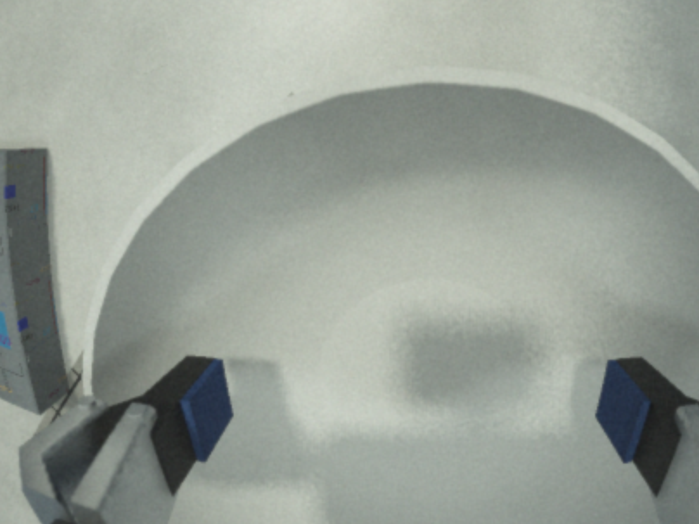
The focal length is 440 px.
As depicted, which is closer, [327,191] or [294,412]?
[327,191]

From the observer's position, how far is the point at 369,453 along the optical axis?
161 millimetres

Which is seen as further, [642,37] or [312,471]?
[312,471]

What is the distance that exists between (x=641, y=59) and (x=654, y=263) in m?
0.076

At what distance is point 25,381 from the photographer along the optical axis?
149 millimetres

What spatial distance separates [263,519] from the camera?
145mm

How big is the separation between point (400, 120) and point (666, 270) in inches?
3.34

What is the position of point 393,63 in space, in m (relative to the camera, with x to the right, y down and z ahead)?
(0.013, -0.064, 0.130)

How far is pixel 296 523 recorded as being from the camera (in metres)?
0.150

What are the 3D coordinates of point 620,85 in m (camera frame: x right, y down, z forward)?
(0.092, -0.062, 0.122)

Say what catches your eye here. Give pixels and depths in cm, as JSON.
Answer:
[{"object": "bowl", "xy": [424, 320], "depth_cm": 14.5}]

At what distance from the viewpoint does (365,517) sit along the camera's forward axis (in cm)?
15.7

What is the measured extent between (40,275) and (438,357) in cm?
16.6

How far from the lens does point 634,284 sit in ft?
0.368

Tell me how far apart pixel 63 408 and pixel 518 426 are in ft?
0.703

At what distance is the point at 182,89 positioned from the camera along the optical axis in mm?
139

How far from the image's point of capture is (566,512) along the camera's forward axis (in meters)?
0.136
